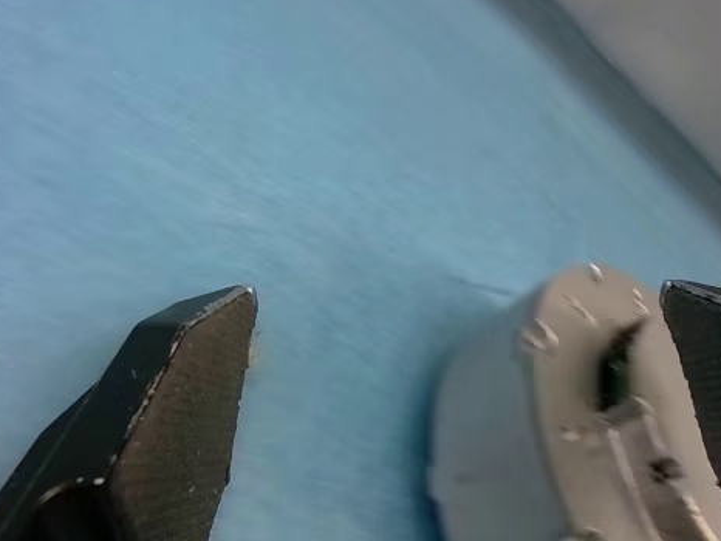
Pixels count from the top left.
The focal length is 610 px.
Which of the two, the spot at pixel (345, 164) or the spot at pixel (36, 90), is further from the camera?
the spot at pixel (345, 164)
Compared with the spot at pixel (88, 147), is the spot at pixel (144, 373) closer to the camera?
yes
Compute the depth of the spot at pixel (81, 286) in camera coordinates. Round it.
~11 centimetres
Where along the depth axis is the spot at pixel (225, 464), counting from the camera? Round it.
~9 centimetres
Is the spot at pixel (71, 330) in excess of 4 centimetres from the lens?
yes
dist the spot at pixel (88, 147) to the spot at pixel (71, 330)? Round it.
~4 centimetres
